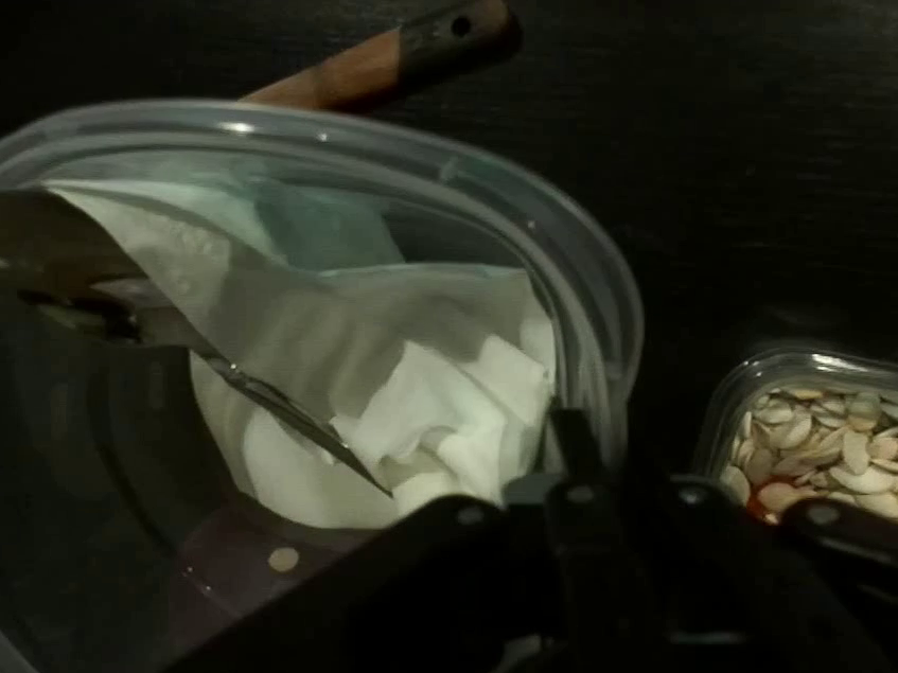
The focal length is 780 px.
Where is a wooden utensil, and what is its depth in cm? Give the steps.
Pixel: (467, 33)
Opposite edges: (371, 38), (391, 93)
Apparent span = √((391 - 371)² + (93 - 38)²) = 59 px
Actual span ≈ 2.4 cm
Distance from the camera = focal length × actual span / apparent span = 780 × 2.4 / 59 = 31.7 cm
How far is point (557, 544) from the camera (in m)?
0.110
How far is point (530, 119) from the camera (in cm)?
34.1
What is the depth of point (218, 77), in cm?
37.4
